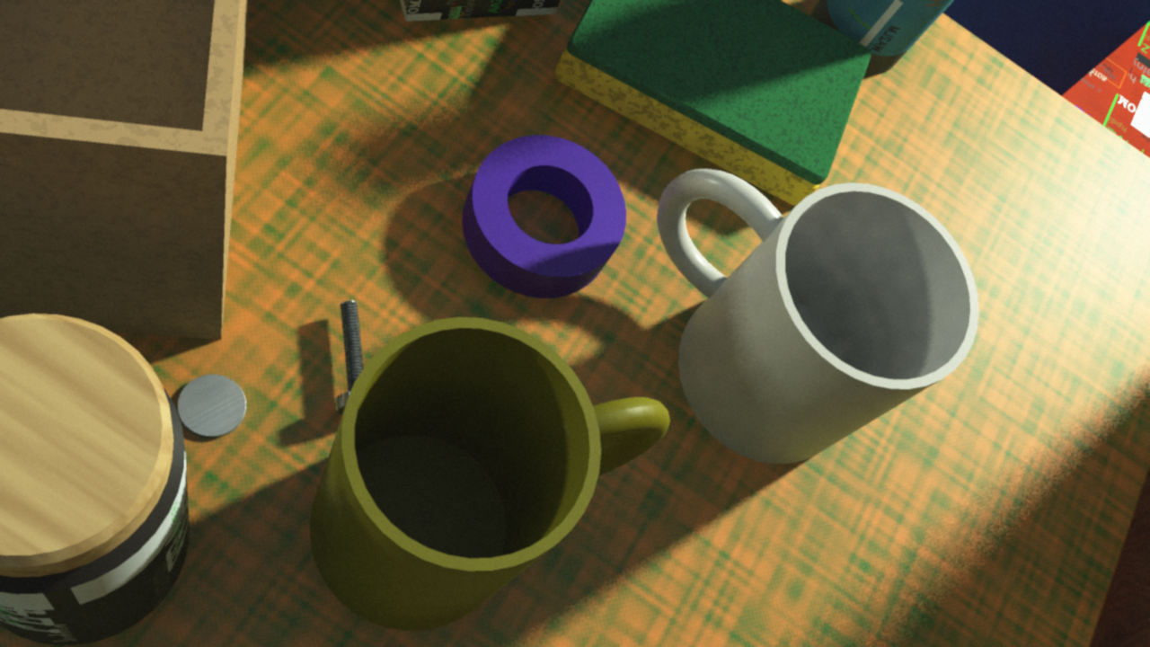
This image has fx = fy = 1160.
[request] Camera distance of the surface at x=562, y=305? Give it in inches. Roughly is fine.
[reply] around 17 inches
[request] Tell me the distance from the camera to the mug at pixel x=844, y=293. Give it in inches. Roughly is fine.
[reply] around 17 inches
[request] I'd like the distance from the camera to the surface at x=506, y=520. Give it in inches. Roughly is fine.
[reply] around 15 inches
